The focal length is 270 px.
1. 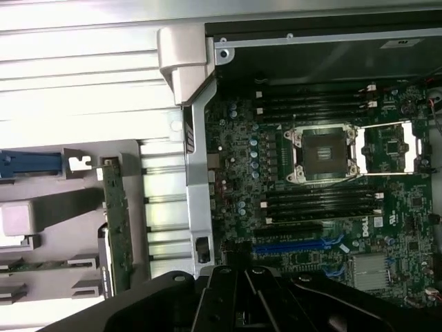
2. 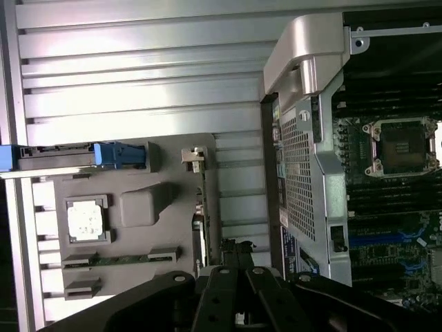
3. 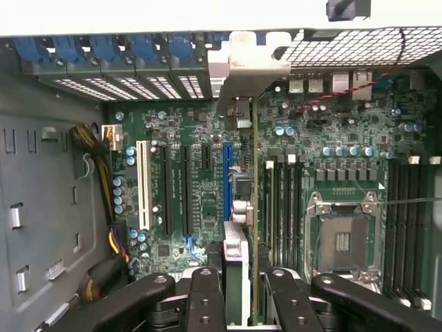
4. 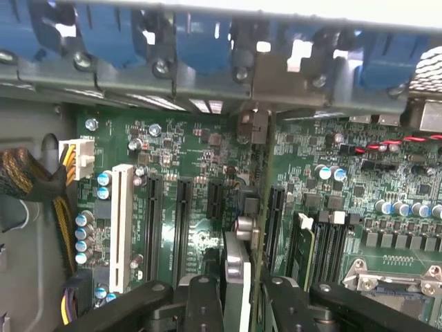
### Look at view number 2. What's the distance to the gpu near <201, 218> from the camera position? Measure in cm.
29.7 cm

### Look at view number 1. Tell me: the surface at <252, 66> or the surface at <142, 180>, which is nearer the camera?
the surface at <252, 66>

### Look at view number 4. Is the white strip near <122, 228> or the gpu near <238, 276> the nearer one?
the gpu

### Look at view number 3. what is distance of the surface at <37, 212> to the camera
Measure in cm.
17.4 cm

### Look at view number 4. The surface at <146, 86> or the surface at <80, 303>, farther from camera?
the surface at <80, 303>

